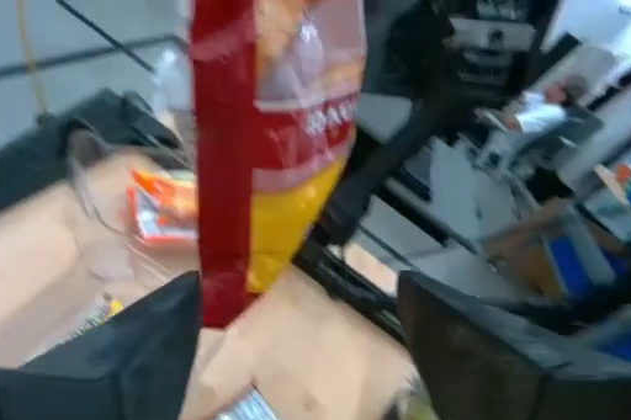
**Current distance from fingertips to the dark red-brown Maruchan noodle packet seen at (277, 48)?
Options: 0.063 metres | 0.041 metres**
0.063 metres

